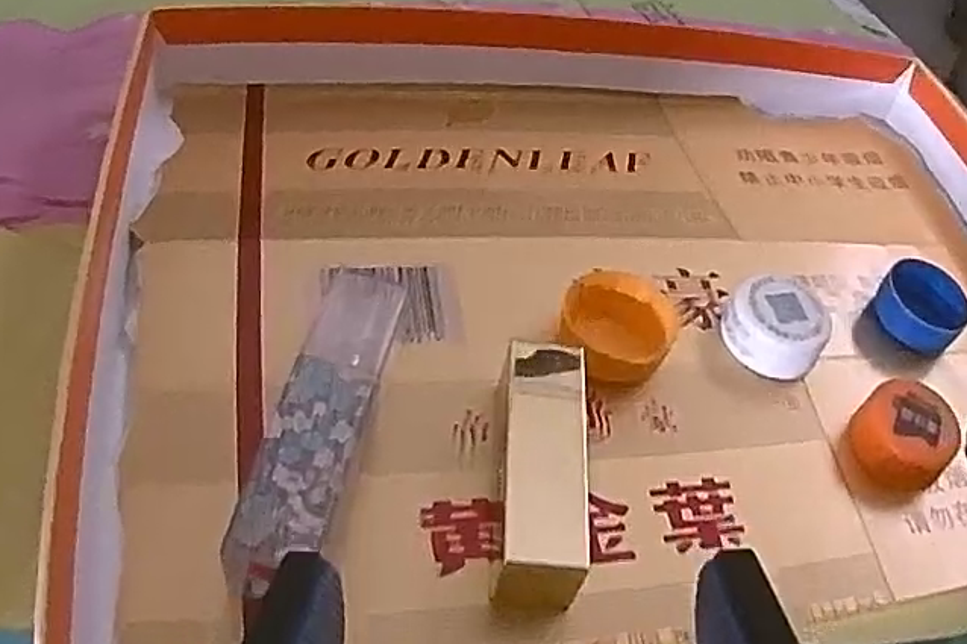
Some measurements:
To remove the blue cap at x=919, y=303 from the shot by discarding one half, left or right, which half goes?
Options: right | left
right
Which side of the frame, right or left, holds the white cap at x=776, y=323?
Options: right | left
right
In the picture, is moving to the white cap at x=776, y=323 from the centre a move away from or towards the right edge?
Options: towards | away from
towards
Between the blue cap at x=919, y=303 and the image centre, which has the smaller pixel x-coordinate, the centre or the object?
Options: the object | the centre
the centre
